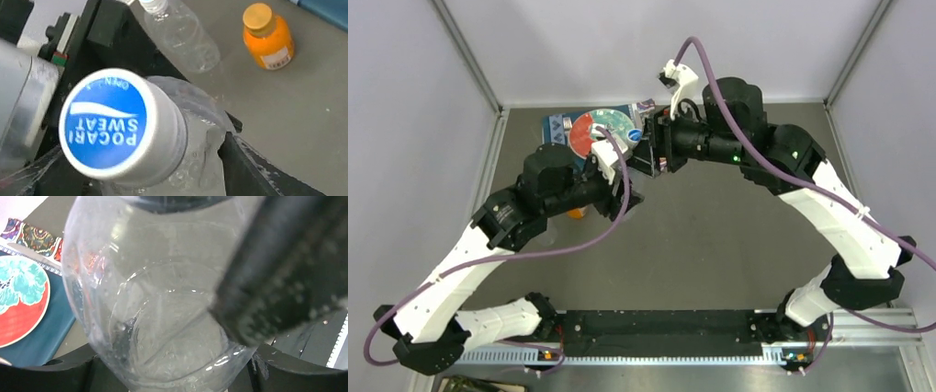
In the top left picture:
The small orange bottle at 269,39 sits 0.52 m from the camera.
Compared with the fingertips, the small orange bottle at 269,39 sits off to the side by 0.15 m right.
